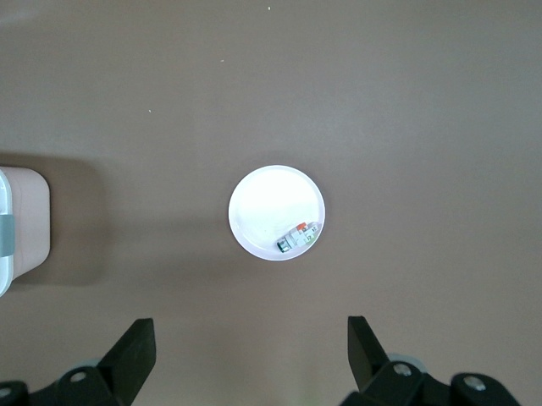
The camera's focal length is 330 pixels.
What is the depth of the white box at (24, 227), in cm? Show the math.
True size ≈ 18.8 cm
Edges: (24, 168), (24, 272)
Size in the image = 272 − 168 = 104 px
Depth = focal length × true size ÷ size in the image = 330 × 18.8 ÷ 104 = 59.7 cm
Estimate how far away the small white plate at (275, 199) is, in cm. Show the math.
True size ≈ 18.4 cm
Edges: (229, 213), (324, 213)
Size in the image = 324 − 229 = 95 px
Depth = focal length × true size ÷ size in the image = 330 × 18.4 ÷ 95 = 63.9 cm
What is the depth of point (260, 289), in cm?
66.1
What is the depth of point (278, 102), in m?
0.62
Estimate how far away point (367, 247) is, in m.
0.65
